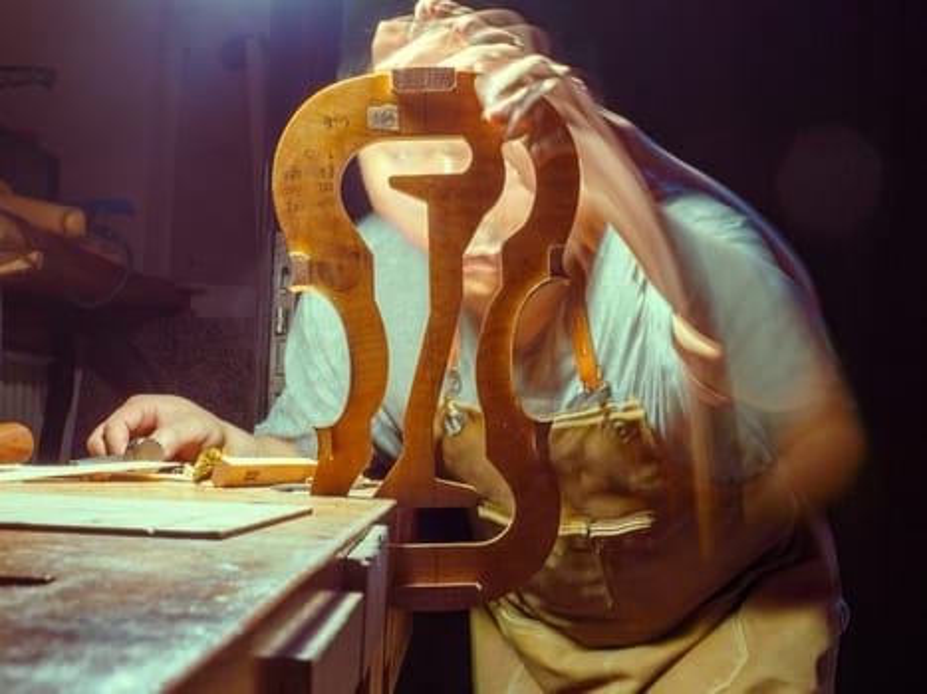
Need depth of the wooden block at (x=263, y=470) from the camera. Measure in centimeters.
92.7 centimeters
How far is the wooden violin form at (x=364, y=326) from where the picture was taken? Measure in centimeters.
84.2 centimeters
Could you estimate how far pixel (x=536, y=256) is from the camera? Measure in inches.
32.3 inches
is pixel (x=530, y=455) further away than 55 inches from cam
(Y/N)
N
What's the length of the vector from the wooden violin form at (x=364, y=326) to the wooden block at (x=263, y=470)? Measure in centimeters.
15.7 centimeters
